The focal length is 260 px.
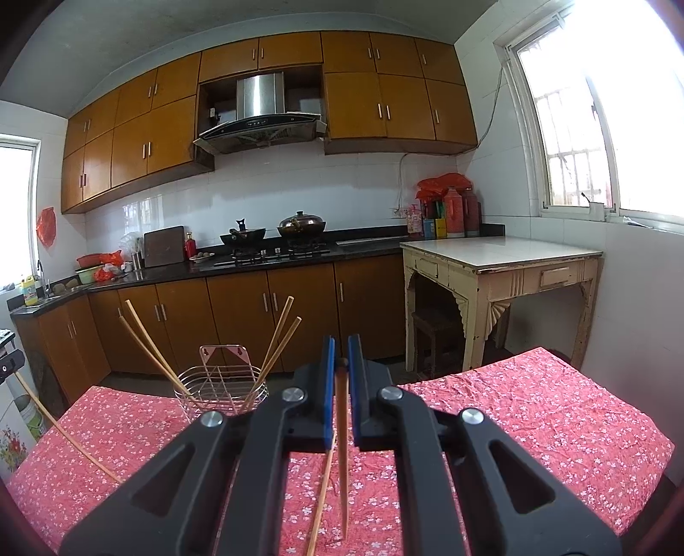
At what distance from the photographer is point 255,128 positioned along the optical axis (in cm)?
136.2

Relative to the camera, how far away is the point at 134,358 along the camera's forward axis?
4.726ft

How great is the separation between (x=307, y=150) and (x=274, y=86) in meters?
0.58

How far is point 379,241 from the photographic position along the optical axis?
1.89 m

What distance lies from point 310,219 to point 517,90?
164.6cm

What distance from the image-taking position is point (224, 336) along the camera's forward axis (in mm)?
1479

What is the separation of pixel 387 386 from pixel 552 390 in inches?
21.11

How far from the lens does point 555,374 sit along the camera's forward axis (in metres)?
0.41

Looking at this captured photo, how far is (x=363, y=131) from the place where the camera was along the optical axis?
1.50 m

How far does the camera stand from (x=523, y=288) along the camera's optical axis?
727 millimetres

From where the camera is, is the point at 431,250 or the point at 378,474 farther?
the point at 431,250

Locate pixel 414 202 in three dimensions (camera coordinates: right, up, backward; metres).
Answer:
(0.596, 0.623, -2.009)

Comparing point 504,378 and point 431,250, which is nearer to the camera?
point 504,378

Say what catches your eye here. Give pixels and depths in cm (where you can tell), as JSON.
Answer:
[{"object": "worn cream side table", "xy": [500, 265], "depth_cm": 68.9}, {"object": "cloth", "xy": [534, 410], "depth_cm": 33.7}, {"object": "chopstick", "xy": [342, 453]}]

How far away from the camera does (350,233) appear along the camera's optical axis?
1.99m

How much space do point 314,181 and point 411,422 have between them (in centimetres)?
200.3

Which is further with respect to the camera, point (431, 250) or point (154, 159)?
point (154, 159)

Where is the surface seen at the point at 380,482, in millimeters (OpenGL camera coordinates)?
(53, -276, -276)
